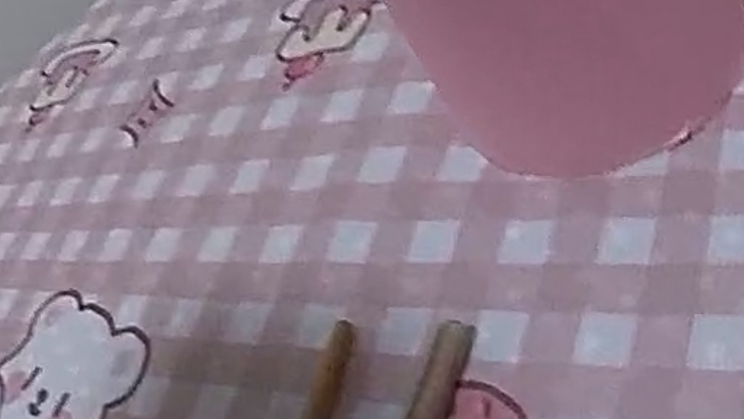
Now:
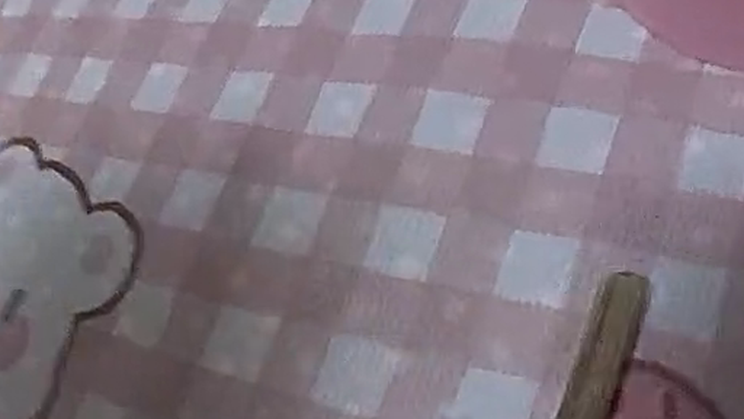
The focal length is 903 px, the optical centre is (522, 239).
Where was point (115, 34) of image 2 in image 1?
[133, 210]
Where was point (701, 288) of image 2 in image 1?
[511, 328]
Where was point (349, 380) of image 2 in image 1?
out of view
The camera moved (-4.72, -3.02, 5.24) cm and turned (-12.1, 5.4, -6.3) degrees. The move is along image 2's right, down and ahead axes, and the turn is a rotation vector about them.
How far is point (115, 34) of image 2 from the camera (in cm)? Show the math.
In image 1: (133, 210)
Lens distortion: too large to triangulate
Depth by eye ≈ 19.6 cm
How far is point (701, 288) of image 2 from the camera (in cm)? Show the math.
In image 1: (511, 328)
Lens distortion: small
Corrected for the turn = (511, 328) rotated by (12.1, -5.4, 6.3) degrees = (426, 130)
Shift in x = 426 - 701 = -275 px
Pixels from centre = 426 - 522 = -96 px
Depth = (focal length · move right - pixels from centre · move ahead) / shift = (903 · (-4.72) - (-96) · 5.24) / (-275) = (-4262.16 - (-503.04)) / (-275) = -3759.12 / (-275) = 13.7 cm
